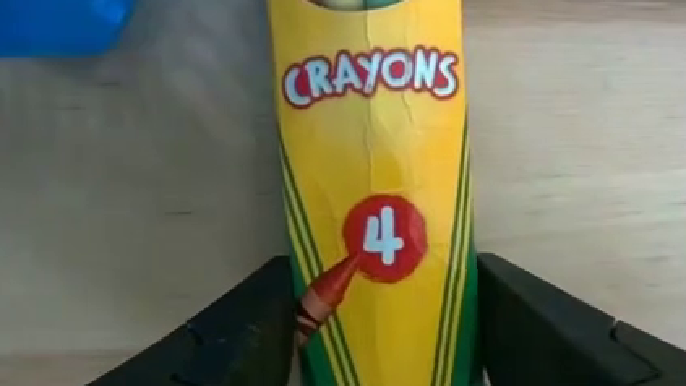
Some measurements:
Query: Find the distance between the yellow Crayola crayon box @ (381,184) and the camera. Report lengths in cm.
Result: Roughly 9cm.
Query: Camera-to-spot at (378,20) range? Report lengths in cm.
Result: Roughly 9cm.
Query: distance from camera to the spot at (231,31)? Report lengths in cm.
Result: Roughly 11cm.
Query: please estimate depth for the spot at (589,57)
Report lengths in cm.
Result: Roughly 11cm.
